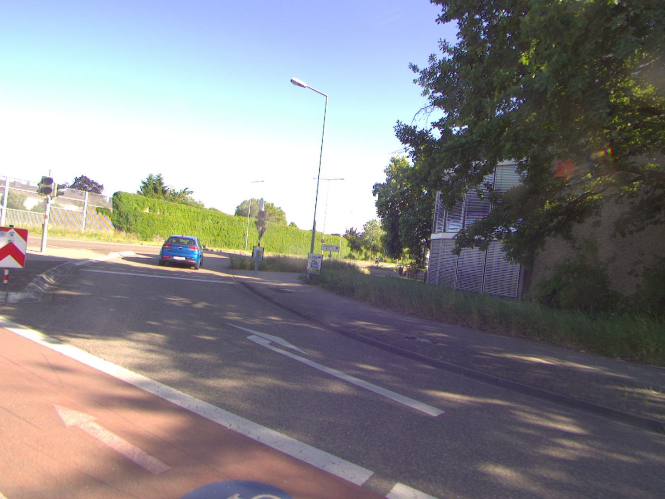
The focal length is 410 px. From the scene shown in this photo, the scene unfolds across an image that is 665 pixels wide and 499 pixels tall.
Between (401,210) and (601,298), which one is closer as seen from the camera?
(601,298)

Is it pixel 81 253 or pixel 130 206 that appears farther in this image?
pixel 130 206

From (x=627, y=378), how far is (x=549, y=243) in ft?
38.4

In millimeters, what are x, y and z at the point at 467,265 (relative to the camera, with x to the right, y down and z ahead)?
(6329, 733, 18967)

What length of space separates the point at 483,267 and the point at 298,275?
393 inches

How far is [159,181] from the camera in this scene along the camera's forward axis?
222 ft

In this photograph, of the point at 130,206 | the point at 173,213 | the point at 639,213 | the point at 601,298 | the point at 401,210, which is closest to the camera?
the point at 601,298

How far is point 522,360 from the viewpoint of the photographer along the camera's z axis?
23.7 feet

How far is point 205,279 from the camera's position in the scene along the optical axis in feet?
52.8

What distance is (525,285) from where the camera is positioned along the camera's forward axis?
1760 cm

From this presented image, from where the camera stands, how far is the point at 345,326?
349 inches

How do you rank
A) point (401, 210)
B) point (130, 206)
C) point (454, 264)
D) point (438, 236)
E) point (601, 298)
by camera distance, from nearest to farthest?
point (601, 298)
point (454, 264)
point (438, 236)
point (401, 210)
point (130, 206)

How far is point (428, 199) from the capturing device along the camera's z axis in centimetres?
3056

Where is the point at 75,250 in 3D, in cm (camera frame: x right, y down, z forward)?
(-1324, 5, 2162)

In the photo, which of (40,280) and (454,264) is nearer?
(40,280)

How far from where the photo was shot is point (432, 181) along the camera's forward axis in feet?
35.6

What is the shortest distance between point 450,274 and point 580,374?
13463 mm

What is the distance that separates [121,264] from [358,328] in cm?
1287

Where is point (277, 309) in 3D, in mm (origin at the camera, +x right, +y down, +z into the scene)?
(-1450, 1531, 10906)

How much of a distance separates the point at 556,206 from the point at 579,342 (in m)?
6.61

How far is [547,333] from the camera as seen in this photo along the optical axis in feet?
29.9

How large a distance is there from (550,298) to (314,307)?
7.13m

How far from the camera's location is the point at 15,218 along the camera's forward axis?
141 feet
